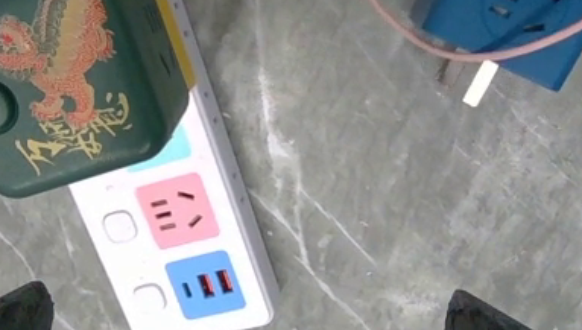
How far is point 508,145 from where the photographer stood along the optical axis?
32.6 cm

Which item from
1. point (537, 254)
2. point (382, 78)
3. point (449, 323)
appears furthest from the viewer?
point (537, 254)

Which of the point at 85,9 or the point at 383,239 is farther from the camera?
the point at 383,239

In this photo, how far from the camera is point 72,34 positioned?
0.176 m

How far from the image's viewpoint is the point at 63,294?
375mm

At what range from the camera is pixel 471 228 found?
1.122 feet

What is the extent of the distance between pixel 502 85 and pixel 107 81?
0.204 metres

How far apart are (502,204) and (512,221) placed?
0.011 m

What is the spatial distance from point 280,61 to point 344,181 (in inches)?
2.71

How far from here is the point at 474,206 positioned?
33.8 centimetres

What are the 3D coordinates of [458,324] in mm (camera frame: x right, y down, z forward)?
(35, 33, 135)

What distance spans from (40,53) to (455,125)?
0.686 feet

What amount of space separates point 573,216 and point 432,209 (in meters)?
0.071

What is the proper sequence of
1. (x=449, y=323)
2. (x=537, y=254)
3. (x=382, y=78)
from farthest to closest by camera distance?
(x=537, y=254) > (x=382, y=78) > (x=449, y=323)

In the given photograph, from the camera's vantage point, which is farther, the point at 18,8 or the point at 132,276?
the point at 132,276

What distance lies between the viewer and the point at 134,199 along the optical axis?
318mm

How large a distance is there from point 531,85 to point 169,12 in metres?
0.170

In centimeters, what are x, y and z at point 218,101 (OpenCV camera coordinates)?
(-3.7, -3.1, 33.1)

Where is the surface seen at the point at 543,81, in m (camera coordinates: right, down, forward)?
(0.097, -0.032, 0.257)

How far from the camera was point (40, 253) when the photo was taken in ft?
1.203

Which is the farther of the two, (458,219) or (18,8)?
(458,219)

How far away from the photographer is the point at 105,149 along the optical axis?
186mm

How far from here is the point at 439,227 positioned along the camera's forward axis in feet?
1.125
